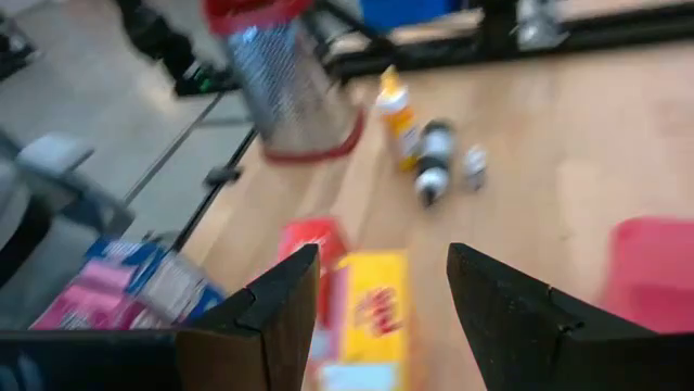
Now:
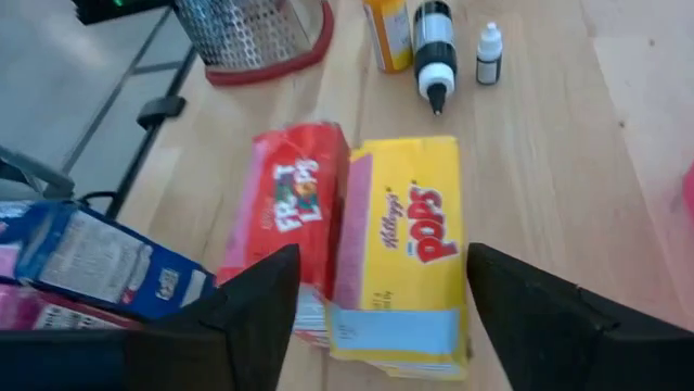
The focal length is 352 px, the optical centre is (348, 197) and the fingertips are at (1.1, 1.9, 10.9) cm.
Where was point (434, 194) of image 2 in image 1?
[391, 289]
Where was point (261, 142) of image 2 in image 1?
[288, 229]
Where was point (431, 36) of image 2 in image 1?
[430, 150]
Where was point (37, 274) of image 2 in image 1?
[137, 293]
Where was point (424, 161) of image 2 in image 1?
[386, 269]
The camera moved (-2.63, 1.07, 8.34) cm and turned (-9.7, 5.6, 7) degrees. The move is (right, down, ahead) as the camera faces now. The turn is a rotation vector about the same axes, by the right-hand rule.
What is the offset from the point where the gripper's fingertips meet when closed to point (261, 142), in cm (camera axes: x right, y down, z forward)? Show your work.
In image 1: (288, 229)
Lens distortion: small
With the camera's turn undone = (288, 229) rotated by (9.7, -5.6, -7) degrees = (253, 179)
Parallax in y = 179 - 142 = 37 px
Pixels from centre = 179 - 197 = -18 px
Depth = (focal length * move down - pixels from centre * move ahead) / parallax = (352 * 1.07 - (-18) * 8.34) / 37 = (376.64 - (-150.12)) / 37 = 526.76 / 37 = 14.2 cm
Right of the camera = (x - centre x) * depth / focal length = (261 - 348) * 14.2 / 352 = -3.5 cm
Down from the camera = (y - centre y) * depth / focal length = (142 - 197) * 14.2 / 352 = -2.2 cm
From the fingertips = (right, down, depth) - fingertips = (-3.5, -2.2, 14.2) - (1.1, 1.9, 10.9) = (-4.6, -4.1, 3.3) cm
Between the fingers? no
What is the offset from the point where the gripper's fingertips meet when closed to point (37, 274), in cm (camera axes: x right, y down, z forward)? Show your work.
In image 1: (137, 293)
Lens distortion: small
With the camera's turn undone = (137, 293) rotated by (9.7, -5.6, -7) degrees = (107, 263)
Parallax in x = 107 - 37 = 70 px
Pixels from centre = 107 - 348 = -241 px
Depth = (focal length * move right - pixels from centre * move ahead) / parallax = (352 * (-2.63) - (-241) * 8.34) / 70 = (-925.76 - (-2009.94)) / 70 = 1084.18 / 70 = 15.5 cm
Right of the camera: about -13.9 cm
Down from the camera: about 3.4 cm
From the fingertips = (right, down, depth) - fingertips = (-13.9, 3.4, 15.5) - (1.1, 1.9, 10.9) = (-15.0, 1.5, 4.6) cm
Between the fingers? no
